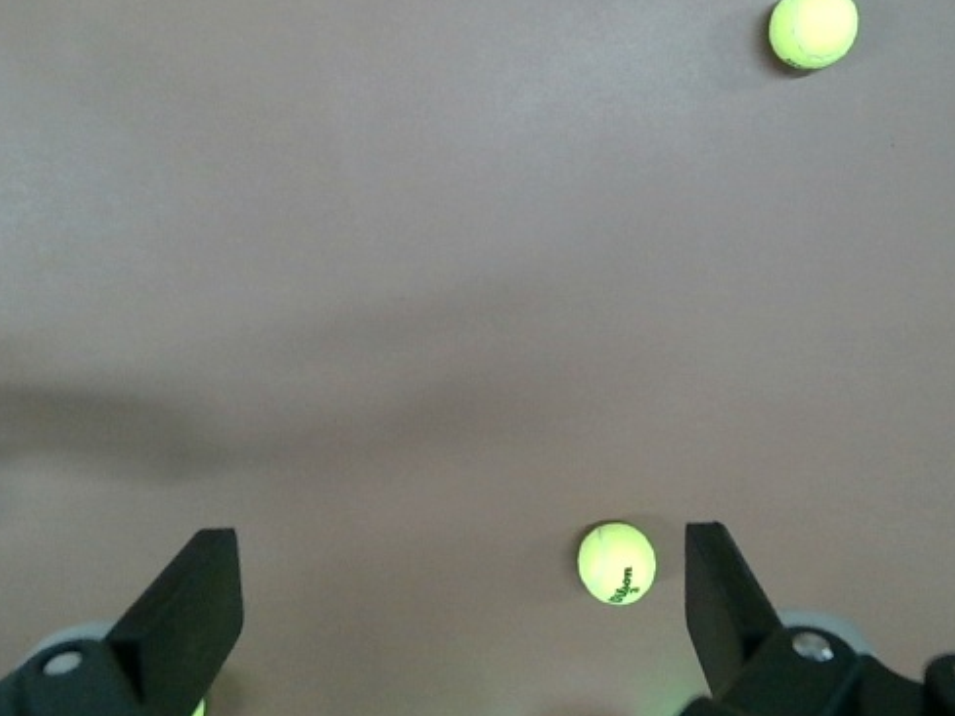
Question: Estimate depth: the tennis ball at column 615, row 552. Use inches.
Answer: 25.5 in from the camera.

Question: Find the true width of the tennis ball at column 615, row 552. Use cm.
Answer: Roughly 6.6 cm.

